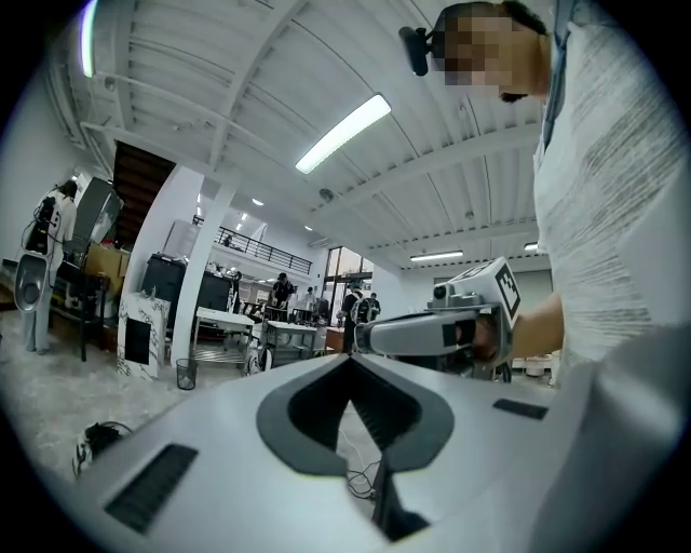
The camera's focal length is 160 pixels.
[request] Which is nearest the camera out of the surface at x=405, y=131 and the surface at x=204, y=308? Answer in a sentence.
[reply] Between the surface at x=405, y=131 and the surface at x=204, y=308, the one that comes first in depth is the surface at x=405, y=131.
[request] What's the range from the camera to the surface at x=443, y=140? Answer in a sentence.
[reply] From the lens, the surface at x=443, y=140 is about 1.30 meters away.
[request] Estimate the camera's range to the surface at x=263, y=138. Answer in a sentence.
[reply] The distance from the camera to the surface at x=263, y=138 comes out to 1.53 meters.
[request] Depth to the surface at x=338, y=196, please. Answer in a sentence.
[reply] The range from the camera to the surface at x=338, y=196 is 2.48 meters.
